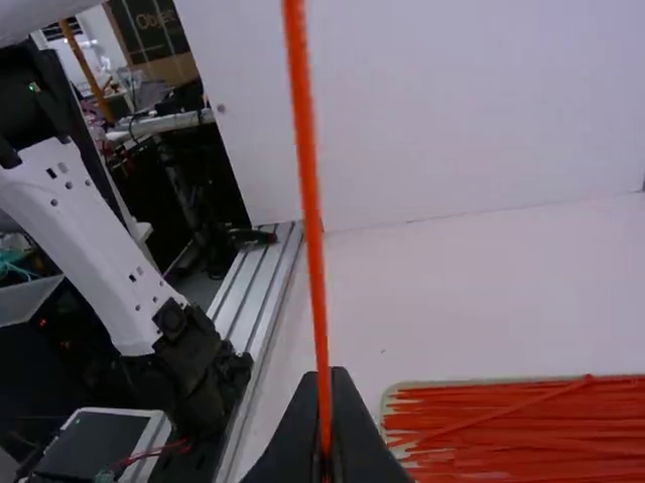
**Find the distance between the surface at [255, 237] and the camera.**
approximately 81 centimeters

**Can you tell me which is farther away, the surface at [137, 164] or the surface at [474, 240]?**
the surface at [137, 164]

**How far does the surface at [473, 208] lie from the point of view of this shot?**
approximately 79 centimeters

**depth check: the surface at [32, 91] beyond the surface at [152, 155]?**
no

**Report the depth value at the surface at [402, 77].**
approximately 68 centimeters

